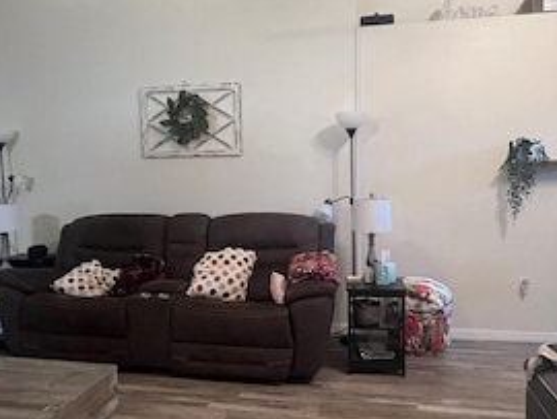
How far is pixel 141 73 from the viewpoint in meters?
4.79

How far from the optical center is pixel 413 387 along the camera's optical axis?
3443mm

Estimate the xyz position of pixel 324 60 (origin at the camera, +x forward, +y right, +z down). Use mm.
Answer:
(4523, 363, -1192)

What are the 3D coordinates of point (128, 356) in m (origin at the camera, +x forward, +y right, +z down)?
(3.68, -1.02, 1.00)

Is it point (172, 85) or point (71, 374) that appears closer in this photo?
point (71, 374)

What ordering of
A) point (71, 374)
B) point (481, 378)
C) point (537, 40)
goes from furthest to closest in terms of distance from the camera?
point (537, 40) > point (481, 378) > point (71, 374)

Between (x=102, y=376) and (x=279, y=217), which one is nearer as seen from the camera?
(x=102, y=376)

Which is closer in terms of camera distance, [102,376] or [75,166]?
[102,376]

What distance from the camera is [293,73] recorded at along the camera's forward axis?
15.0 feet

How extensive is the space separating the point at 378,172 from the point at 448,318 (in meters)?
1.27

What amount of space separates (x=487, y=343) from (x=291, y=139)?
2.24 metres

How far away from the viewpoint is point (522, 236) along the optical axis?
4371mm

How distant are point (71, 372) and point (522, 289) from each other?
3.44m

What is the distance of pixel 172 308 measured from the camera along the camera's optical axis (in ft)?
11.9

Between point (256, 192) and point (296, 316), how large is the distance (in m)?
1.50

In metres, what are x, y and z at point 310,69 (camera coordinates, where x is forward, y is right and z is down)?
(4.54, 0.25, -1.13)

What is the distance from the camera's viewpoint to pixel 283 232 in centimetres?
424

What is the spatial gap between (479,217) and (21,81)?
4168mm

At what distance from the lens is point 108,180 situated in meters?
4.92

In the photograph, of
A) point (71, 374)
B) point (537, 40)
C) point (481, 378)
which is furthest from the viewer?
point (537, 40)

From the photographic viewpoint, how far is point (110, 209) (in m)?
4.94

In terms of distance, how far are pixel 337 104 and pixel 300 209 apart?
35.7 inches

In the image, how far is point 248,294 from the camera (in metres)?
3.88
